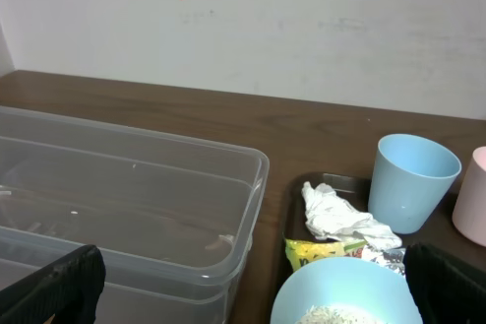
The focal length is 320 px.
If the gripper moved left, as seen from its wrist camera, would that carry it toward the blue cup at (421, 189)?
No.
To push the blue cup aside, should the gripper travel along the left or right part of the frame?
Right.
